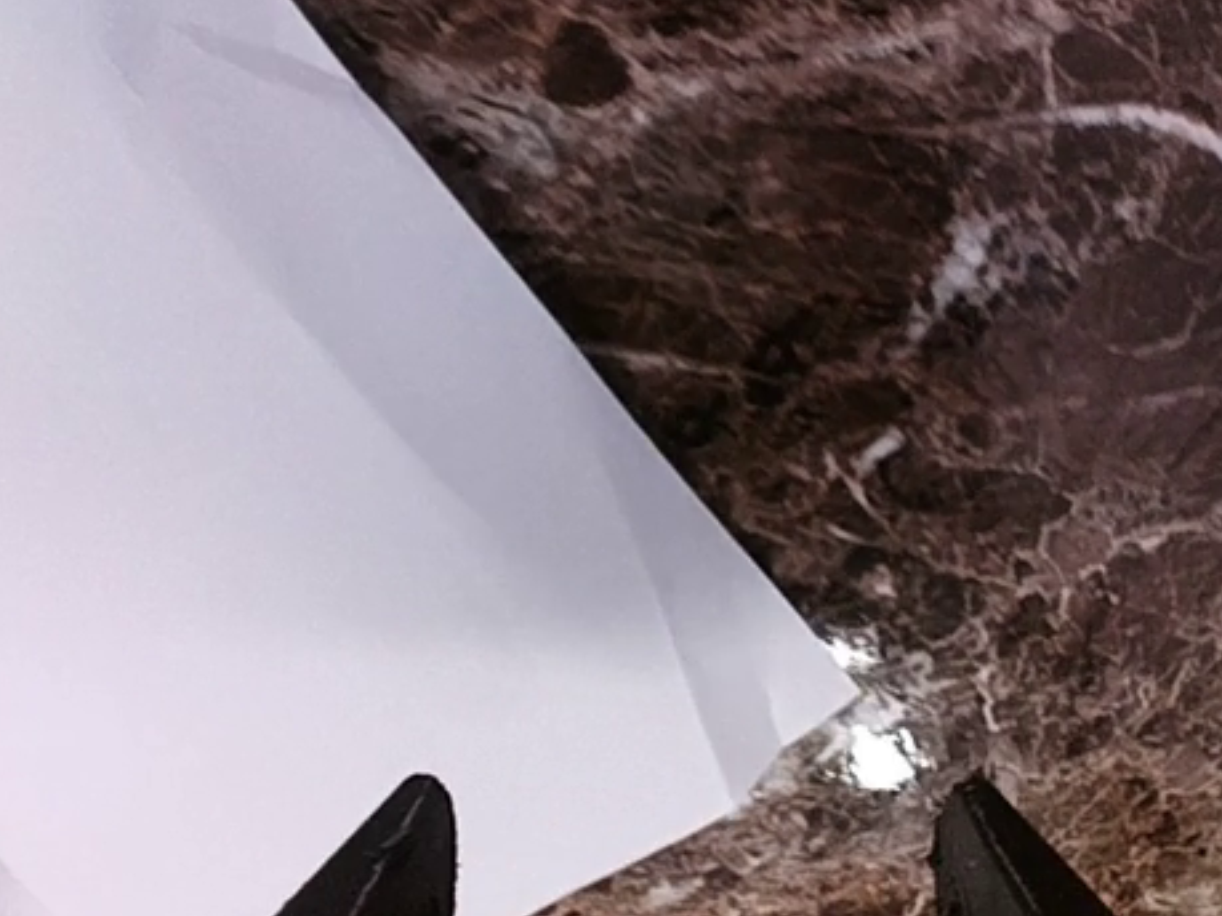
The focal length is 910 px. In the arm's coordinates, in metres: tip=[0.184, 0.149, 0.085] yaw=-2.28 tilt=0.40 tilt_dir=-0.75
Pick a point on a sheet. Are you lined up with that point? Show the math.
Sheet: at (267, 520)
Where the gripper would land: (693, 625)
Offset right in the picture ≈ -0.082 m
Offset up in the picture ≈ 0.019 m
Picture right, in the arm's axes = (cos(yaw), sin(yaw)) = (cos(-2.28), sin(-2.28)) = (-0.651, -0.759)
Picture up, in the arm's axes = (-sin(yaw), cos(yaw)) = (0.759, -0.651)
Move = offset right * picture right + offset up * picture up = -0.082 * (-0.651, -0.759) + 0.019 * (0.759, -0.651) = (0.068, 0.050) m
Goal = tip + move = (0.184, 0.149) + (0.068, 0.050) = (0.252, 0.199) m
Distance to move = sqrt(0.068^2 + 0.050^2) = 0.084 m
Lined up (within 0.02 m)? 0.084 >= 0.02, so no
